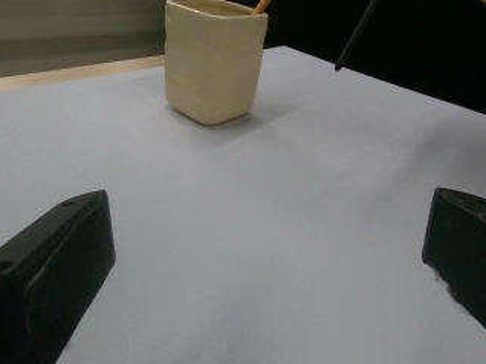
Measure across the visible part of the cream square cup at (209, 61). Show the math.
Actual span: about 9.8 cm
Edge pixels: (165, 61), (260, 61)
Apparent span = 260 - 165 = 95 px
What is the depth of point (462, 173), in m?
0.347
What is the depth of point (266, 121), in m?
0.385
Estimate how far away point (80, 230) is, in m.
0.073
